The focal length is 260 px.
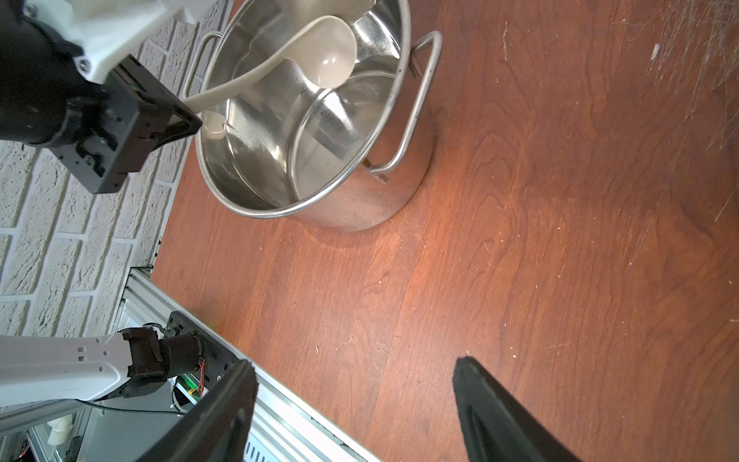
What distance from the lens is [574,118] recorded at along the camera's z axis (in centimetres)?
28.9

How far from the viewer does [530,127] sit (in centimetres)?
30.6

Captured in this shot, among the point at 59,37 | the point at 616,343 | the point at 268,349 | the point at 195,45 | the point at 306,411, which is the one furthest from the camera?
the point at 195,45

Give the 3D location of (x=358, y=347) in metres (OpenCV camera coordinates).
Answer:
(0.002, 0.155, 0.356)

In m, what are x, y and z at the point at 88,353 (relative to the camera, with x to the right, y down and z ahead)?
(-0.354, 0.155, 0.341)

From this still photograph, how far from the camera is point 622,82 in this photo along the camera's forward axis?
27.5 cm

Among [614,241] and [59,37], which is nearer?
[59,37]

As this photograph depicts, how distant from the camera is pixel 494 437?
0.254 feet

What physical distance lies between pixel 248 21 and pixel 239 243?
0.321 meters

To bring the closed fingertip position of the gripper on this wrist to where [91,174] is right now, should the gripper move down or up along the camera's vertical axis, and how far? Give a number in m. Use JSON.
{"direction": "up", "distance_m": 0.083}

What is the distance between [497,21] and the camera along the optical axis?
13.36 inches

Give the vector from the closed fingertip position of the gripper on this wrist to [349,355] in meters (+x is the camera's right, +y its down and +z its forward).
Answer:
(-0.012, 0.115, 0.266)

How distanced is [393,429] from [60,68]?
0.423 metres

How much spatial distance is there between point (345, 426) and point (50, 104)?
407 millimetres

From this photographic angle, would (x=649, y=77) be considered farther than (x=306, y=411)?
No

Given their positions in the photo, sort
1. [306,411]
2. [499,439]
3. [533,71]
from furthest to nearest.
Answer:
1. [306,411]
2. [533,71]
3. [499,439]

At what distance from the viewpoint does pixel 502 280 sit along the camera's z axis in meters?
0.296

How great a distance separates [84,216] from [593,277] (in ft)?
2.936

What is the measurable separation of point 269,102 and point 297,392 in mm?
407

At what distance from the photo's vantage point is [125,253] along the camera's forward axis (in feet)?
2.106

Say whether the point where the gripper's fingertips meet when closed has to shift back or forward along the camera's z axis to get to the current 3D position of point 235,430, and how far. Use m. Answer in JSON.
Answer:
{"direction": "back", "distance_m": 0.019}

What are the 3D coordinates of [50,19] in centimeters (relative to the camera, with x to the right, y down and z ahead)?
(-16.8, -10.6, 14.1)

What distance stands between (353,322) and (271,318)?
0.492 ft

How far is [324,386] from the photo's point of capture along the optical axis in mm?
369

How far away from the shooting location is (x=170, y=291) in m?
0.542

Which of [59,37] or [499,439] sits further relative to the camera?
[59,37]

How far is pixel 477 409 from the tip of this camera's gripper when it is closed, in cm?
4.1
